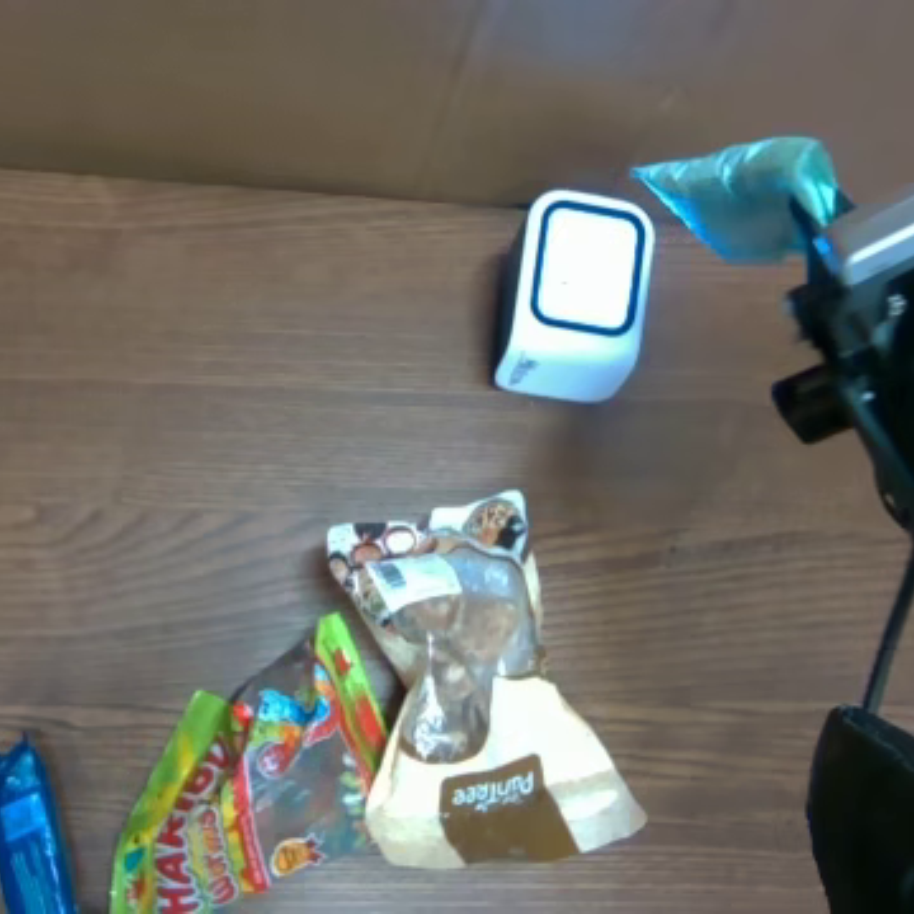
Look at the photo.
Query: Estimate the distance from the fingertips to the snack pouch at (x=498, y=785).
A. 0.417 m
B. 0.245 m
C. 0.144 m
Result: A
